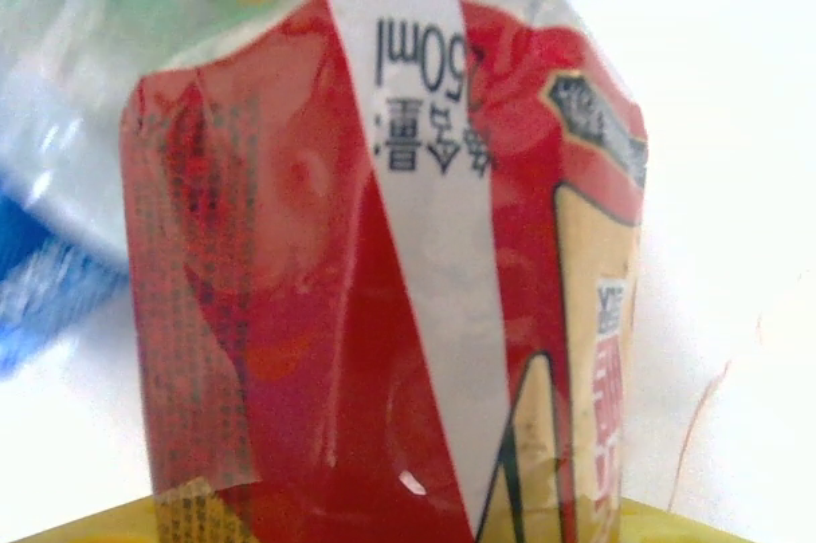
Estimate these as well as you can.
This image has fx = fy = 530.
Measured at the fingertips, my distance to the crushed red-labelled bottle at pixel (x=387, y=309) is 5.3 centimeters.
